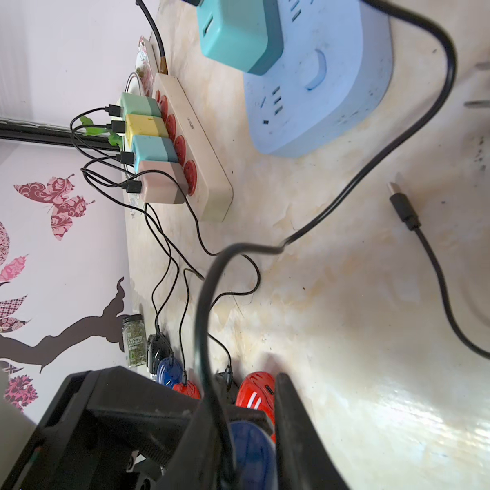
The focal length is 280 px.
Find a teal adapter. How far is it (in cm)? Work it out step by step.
Position in the image: (241, 39)
Opposite edges: (199, 37), (282, 37)
Size in pixels = 282 - 199 = 83 px
True size: about 5.1 cm
Depth = focal length * true size / size in pixels = 280 * 5.1 / 83 = 17.2 cm
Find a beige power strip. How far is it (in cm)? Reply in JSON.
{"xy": [208, 184], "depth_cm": 27.9}
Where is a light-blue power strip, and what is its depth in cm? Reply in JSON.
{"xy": [323, 87], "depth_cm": 14.9}
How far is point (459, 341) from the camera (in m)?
0.127
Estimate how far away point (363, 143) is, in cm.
16.4
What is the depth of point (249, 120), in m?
0.209
